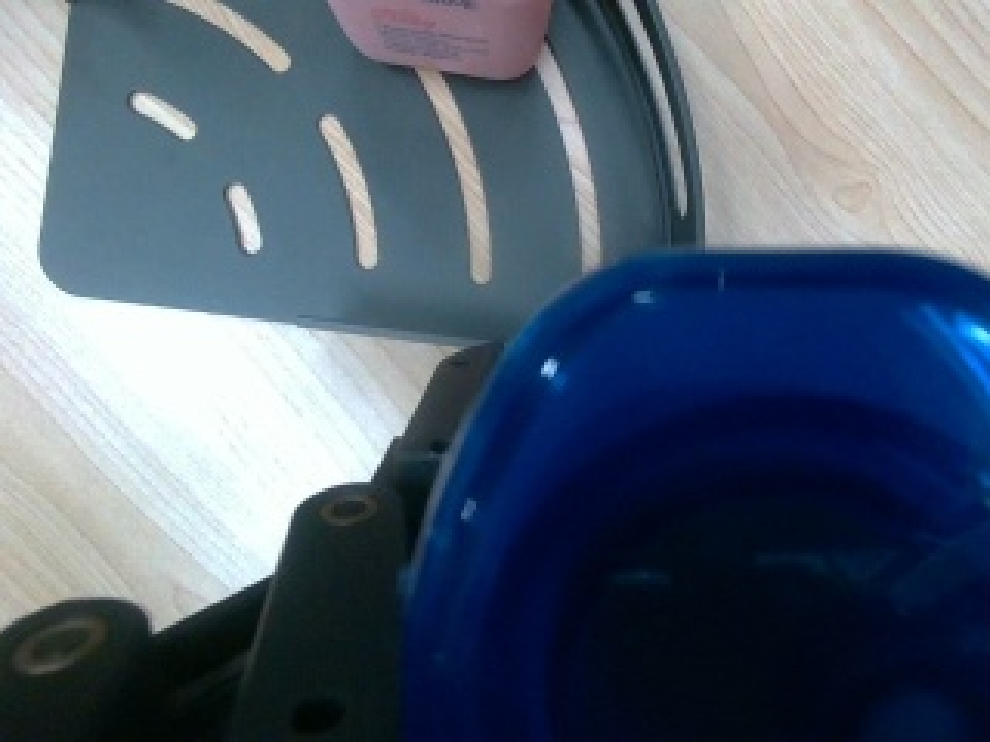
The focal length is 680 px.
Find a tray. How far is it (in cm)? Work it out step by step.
Pixel: (134, 202)
Edge pixels: (51, 173), (697, 173)
Apparent size = 697 - 51 = 646 px
Real size ≈ 21.9 cm
Distance from the camera = focal length * real size / apparent size = 680 * 21.9 / 646 = 23.1 cm
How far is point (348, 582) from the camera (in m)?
0.065
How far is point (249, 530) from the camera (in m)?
0.239
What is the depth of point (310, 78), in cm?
23.6
